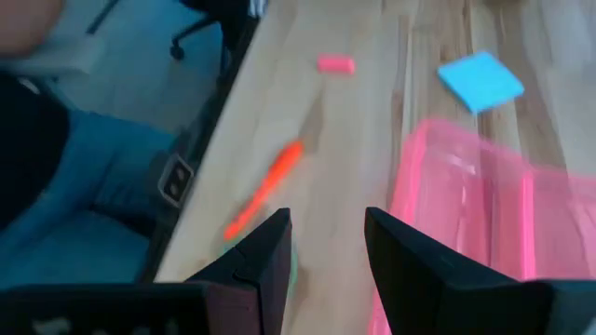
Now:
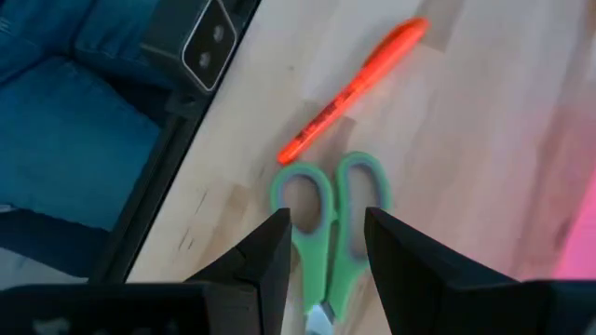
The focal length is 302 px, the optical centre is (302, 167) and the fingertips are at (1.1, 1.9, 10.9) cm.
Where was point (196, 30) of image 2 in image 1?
[167, 175]
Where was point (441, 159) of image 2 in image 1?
[324, 218]
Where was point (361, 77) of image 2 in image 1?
[267, 179]
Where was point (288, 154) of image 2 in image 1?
[228, 232]
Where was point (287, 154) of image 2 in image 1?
[228, 233]
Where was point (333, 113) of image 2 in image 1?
[254, 202]
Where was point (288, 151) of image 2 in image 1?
[229, 231]
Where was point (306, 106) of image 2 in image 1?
[238, 202]
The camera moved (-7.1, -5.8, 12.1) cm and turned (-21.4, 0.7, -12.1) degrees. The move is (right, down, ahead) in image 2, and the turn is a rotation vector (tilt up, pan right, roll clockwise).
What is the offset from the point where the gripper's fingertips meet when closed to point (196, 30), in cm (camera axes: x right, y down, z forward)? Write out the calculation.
Same point in image 1: (167, 175)
Lens distortion: small
Corrected for the turn = (167, 175) rotated by (21.4, -0.7, 12.1) degrees = (165, 26)
Shift in x = 165 − 196 = -31 px
Pixels from centre = 165 − 302 = -137 px
Depth = (focal length × move right − pixels from centre × move ahead) ÷ shift = (302 × (-7.1) − (-137) × 12.1) ÷ (-31) = (-2144.2 − (-1657.7)) ÷ (-31) = -486.5 ÷ (-31) = 15.7 cm
Right of the camera = (x − centre x) × depth ÷ focal length = (196 − 302) × 15.7 ÷ 302 = -5.5 cm
Down from the camera = (y − centre y) × depth ÷ focal length = (30 − 167) × 15.7 ÷ 302 = -7.1 cm
Offset = (right, down, depth) − fingertips = (-5.5, -7.1, 15.7) − (1.1, 1.9, 10.9) = (-6.6, -9.0, 4.8) cm
Between the fingers? no
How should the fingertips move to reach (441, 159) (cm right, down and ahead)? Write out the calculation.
Same point in image 1: (324, 218)
Lens distortion: small
Corrected for the turn = (324, 218) rotated by (21.4, -0.7, 12.1) degrees = (321, 108)
Shift in x = 321 − 441 = -120 px
Pixels from centre = 321 − 302 = 19 px
Depth = (focal length × move right − pixels from centre × move ahead) ÷ shift = (302 × (-7.1) − 19 × 12.1) ÷ (-120) = (-2144.2 − 229.9) ÷ (-120) = -2374.1 ÷ (-120) = 19.8 cm
Right of the camera = (x − centre x) × depth ÷ focal length = (441 − 302) × 19.8 ÷ 302 = 9.1 cm
Down from the camera = (y − centre y) × depth ÷ focal length = (159 − 167) × 19.8 ÷ 302 = -0.5 cm
Offset = (right, down, depth) − fingertips = (9.1, -0.5, 19.8) − (1.1, 1.9, 10.9) = (8.0, -2.4, 8.9) cm
Between the fingers? no
